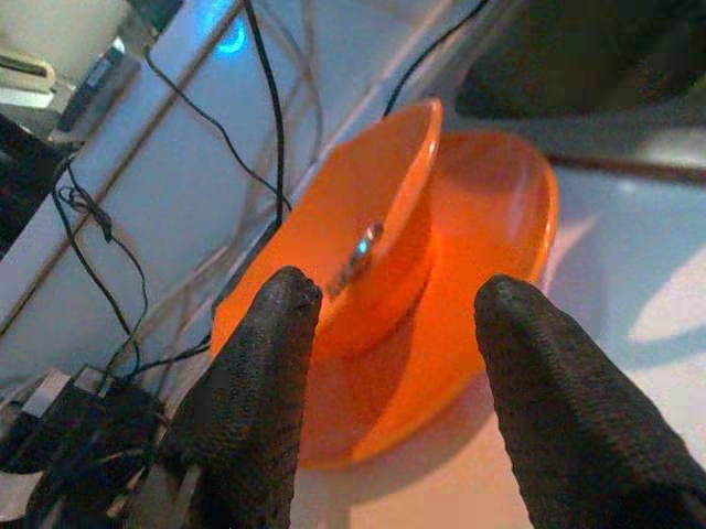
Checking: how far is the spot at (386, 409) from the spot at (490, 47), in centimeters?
36 centimeters
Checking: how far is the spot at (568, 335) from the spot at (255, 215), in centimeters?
48 centimeters
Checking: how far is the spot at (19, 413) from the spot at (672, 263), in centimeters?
58 centimeters
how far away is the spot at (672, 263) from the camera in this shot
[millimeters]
145 millimeters
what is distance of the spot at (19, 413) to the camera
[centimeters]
46 centimeters
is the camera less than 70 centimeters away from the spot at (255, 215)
yes
